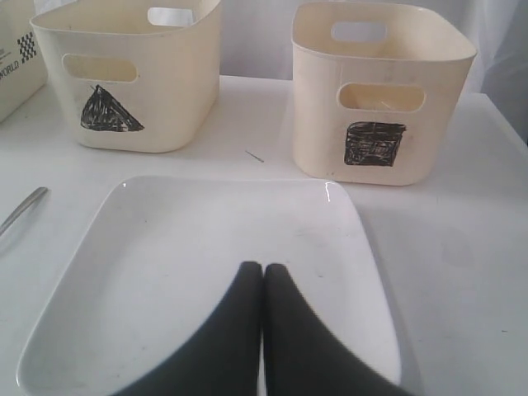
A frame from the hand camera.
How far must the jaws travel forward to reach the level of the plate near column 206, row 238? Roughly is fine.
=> 10 in
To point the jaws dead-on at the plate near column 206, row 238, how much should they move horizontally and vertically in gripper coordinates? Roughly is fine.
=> 2 in to the left, 5 in down
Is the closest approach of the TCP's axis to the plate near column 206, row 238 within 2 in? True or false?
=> false
